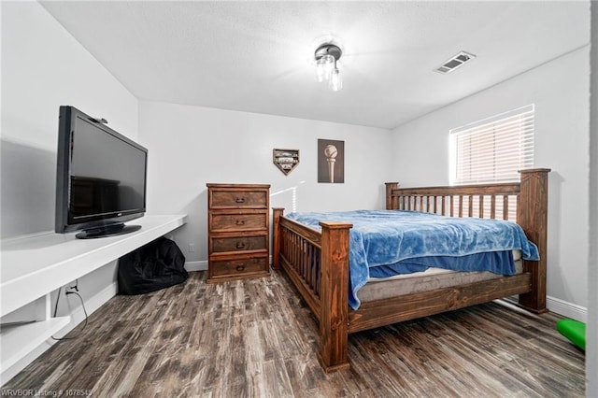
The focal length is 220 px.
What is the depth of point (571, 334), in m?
1.536
